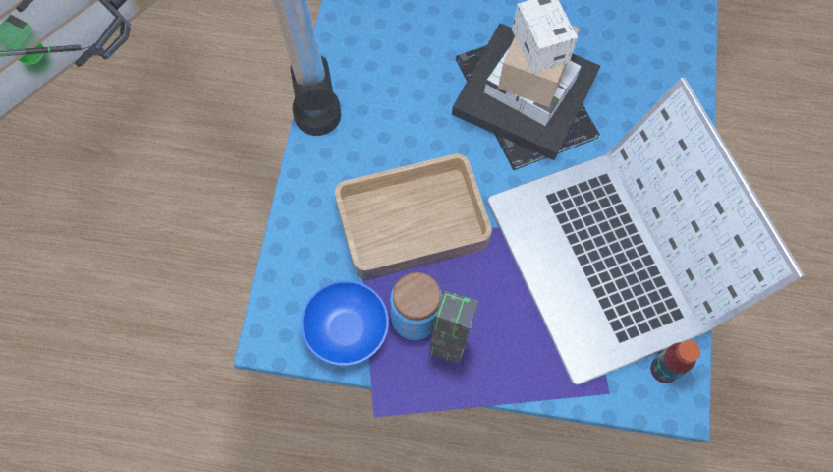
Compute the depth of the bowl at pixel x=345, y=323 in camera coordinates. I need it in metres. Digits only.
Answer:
1.25
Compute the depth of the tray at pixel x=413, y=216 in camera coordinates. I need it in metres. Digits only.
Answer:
1.32
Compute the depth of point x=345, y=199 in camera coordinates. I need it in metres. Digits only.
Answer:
1.33
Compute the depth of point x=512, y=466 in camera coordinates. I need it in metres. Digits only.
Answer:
2.06
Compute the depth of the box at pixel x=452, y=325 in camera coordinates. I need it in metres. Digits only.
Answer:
1.06
